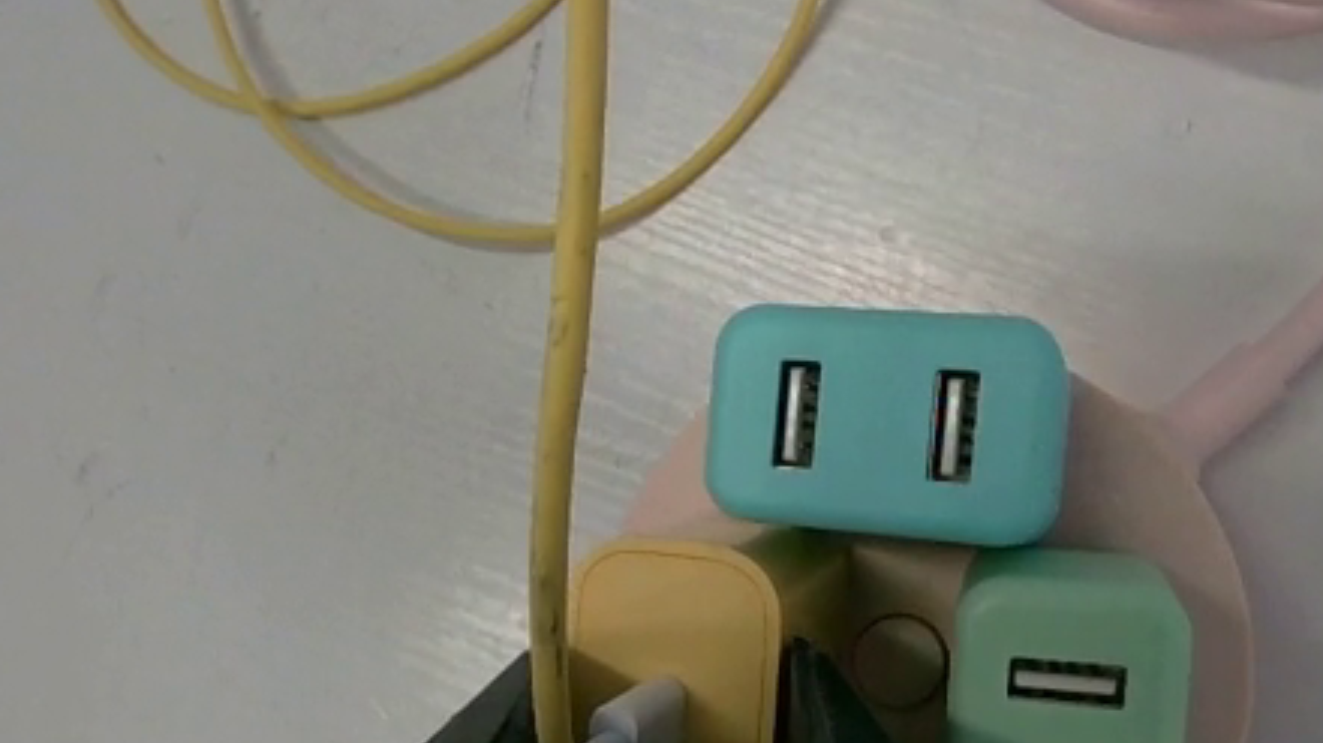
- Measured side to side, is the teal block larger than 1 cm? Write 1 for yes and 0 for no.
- 1
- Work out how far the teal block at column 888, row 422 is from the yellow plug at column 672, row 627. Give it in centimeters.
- ~3 cm.
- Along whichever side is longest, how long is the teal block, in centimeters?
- ~4 cm.
